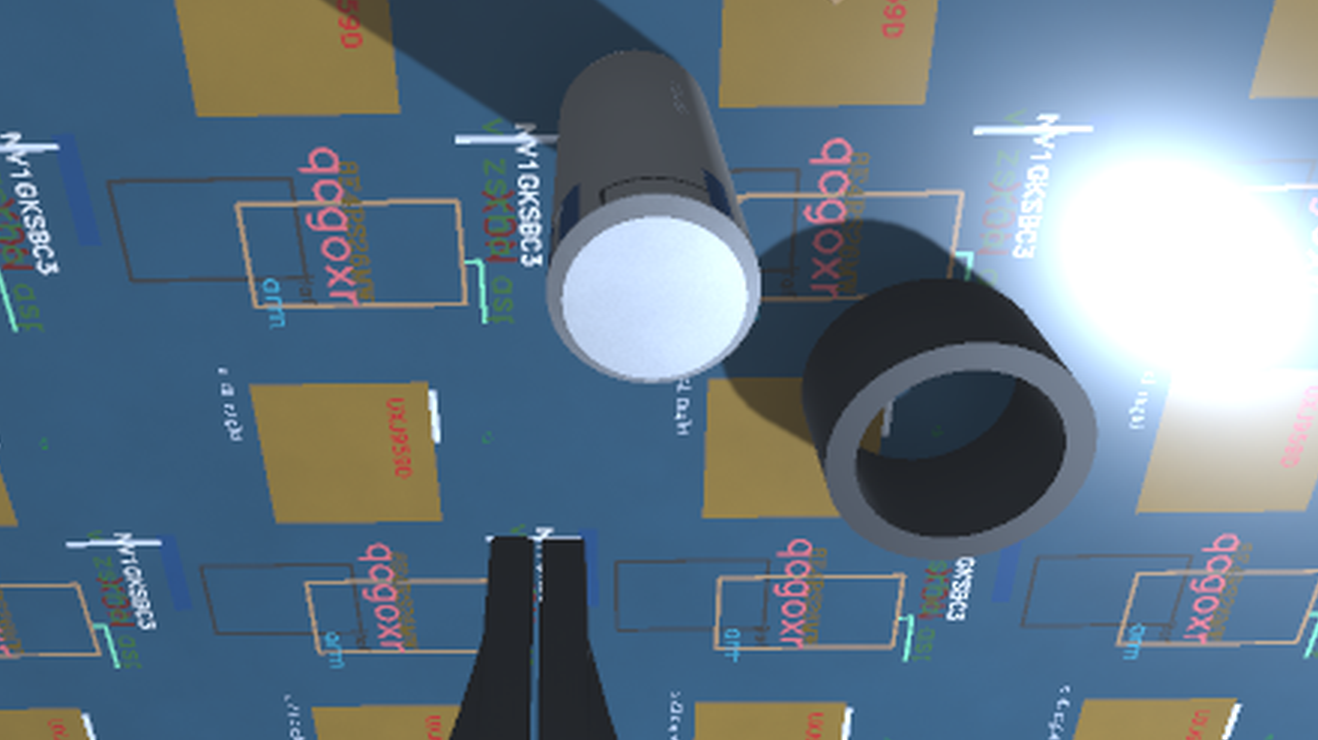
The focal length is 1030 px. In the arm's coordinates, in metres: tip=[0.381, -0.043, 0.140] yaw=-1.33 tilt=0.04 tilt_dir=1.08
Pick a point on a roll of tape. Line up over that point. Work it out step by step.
Roll of tape: pixel (969, 477)
Going straight down, the gripper lands at: (557, 254)
Gap right in the image ≈ 0.169 m
Gap up in the image ≈ -0.151 m
Image right, in the arm's axes = (cos(yaw), sin(yaw)) = (cos(-1.33), sin(-1.33)) = (0.238, -0.971)
Image up, in the arm's axes = (-sin(yaw), cos(yaw)) = (0.971, 0.238)
Move = gap right * image right + gap up * image up = 0.169 * (0.238, -0.971) + (-0.151) * (0.971, 0.238) = (-0.106, -0.200) m
Goal = tip + move = (0.381, -0.043) + (-0.106, -0.200) = (0.275, -0.243) m
Length of the move = sqrt((-0.106)^2 + (-0.200)^2) = 0.226 m
Lined up already (within 0.02 m)? 0.226 >= 0.02, so no
